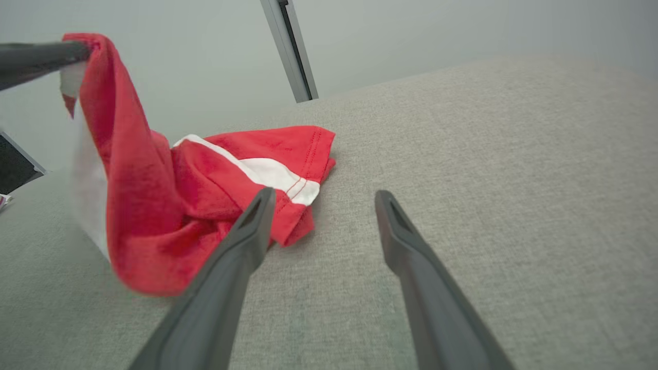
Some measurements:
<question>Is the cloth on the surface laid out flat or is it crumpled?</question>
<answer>The cloth is crumpled, with part of it lifted upward.</answer>
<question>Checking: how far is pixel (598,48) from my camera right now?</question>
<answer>It's about 54.6 cm away.</answer>
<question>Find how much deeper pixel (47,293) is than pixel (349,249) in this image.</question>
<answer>The gap is 3.8 cm.</answer>
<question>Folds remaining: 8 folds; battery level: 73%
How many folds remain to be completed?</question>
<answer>8 folds</answer>
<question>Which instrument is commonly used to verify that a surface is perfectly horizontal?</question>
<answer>A spirit level</answer>
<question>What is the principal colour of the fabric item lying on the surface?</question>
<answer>The fabric item is principally red.</answer>
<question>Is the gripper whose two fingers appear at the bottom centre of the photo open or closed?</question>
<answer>The gripper is open.</answer>
